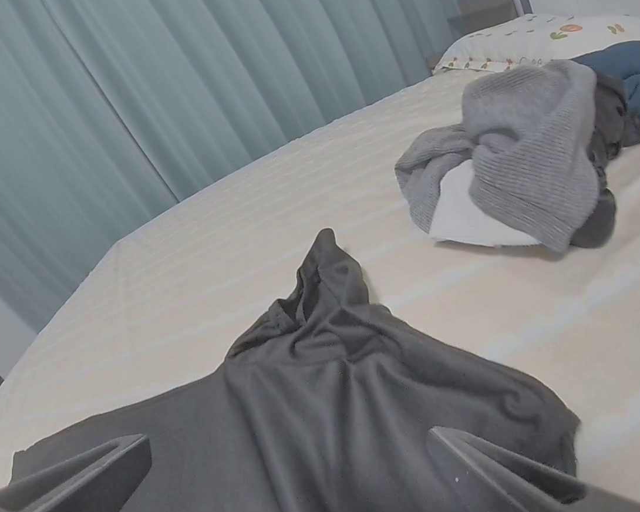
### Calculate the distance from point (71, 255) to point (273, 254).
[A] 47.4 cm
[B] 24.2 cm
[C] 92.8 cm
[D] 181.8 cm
[D] 181.8 cm

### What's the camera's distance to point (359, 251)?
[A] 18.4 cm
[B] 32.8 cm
[B] 32.8 cm

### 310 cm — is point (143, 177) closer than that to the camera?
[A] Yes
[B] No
[A] Yes

